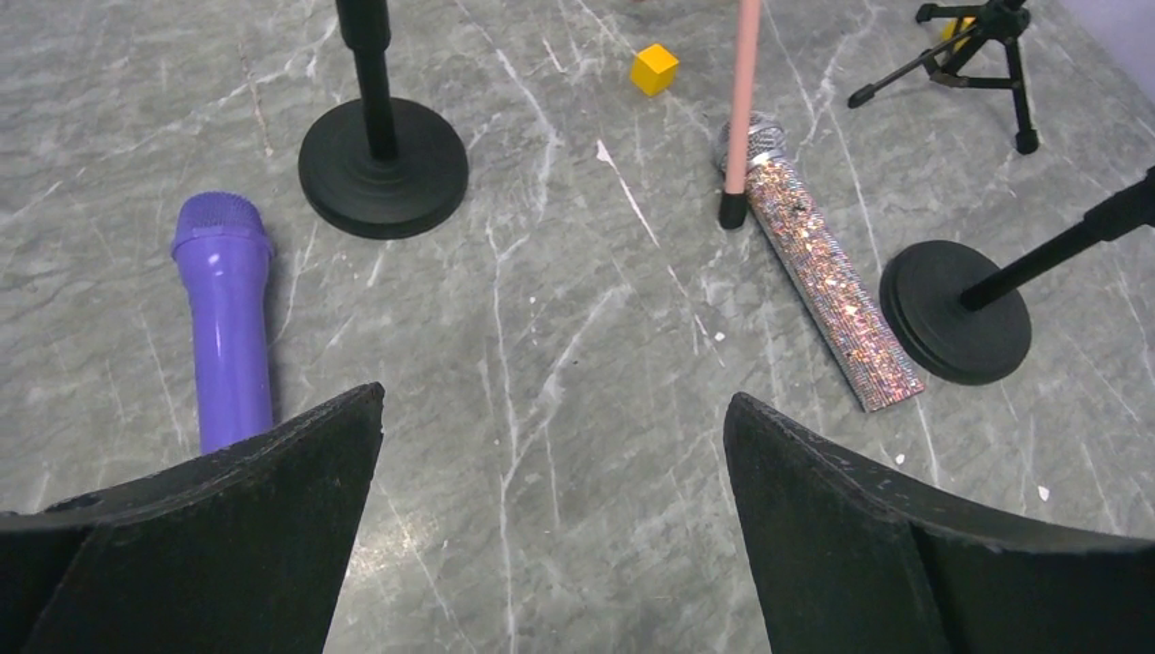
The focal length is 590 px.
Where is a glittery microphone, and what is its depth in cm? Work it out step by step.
Position in the image: (872, 360)
Endpoints: (792, 277), (840, 250)
Size in the image = √((840 − 792)² + (277 − 250)²) = 55 px
Real size ≈ 3.6 cm
Distance = focal length × real size ÷ size in the image = 590 × 3.6 ÷ 55 = 38.6 cm
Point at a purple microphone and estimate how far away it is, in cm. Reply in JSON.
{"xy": [222, 248], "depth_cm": 31.4}
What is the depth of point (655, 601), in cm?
32.3
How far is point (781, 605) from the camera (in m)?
0.108
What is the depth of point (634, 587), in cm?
32.4
